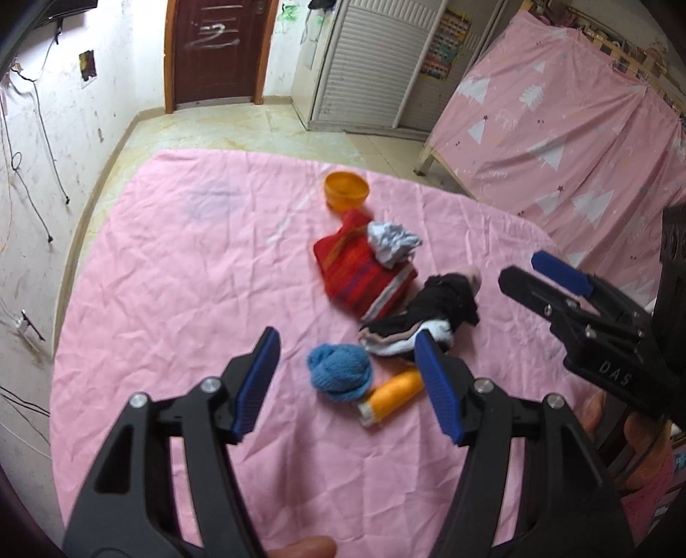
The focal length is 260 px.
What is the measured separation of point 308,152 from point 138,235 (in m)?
1.644

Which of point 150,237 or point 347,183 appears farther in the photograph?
point 347,183

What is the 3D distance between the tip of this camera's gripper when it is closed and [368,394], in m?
0.038

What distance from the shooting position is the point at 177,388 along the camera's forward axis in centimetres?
11.9

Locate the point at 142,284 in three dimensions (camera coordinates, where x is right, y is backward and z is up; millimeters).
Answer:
(-144, -145, -9)

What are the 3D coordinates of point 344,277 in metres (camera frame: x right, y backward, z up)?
(-0.001, -0.174, -0.004)

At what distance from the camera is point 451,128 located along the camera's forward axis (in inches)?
55.42

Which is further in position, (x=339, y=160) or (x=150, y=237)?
(x=339, y=160)

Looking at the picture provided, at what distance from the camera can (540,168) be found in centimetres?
100.6

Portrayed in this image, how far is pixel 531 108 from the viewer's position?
94.5cm

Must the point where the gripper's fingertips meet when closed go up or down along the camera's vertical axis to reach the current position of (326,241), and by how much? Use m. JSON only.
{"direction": "up", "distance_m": 0.056}

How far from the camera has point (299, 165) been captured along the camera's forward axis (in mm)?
252

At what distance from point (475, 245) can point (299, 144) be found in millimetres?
1688

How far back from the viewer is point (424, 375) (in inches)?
4.00

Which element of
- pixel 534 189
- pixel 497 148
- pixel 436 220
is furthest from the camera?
pixel 497 148

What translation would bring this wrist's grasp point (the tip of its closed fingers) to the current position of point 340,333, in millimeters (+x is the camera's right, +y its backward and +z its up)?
(-4, -39, -6)

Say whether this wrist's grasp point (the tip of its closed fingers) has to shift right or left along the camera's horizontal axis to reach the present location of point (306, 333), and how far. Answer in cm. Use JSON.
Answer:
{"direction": "left", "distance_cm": 2.5}

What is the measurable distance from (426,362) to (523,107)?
156.9 cm

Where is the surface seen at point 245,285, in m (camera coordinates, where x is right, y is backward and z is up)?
(-0.068, -0.169, -0.009)

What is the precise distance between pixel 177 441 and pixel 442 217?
30.4 cm

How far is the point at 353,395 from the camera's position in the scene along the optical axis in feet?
0.422

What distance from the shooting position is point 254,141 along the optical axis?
155.9cm

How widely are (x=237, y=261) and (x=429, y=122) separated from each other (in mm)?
2533

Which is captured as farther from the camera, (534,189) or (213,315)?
(534,189)

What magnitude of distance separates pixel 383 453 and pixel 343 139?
6.688 ft

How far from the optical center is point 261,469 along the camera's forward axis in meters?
0.107

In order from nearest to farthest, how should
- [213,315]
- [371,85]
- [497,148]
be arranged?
[213,315], [497,148], [371,85]
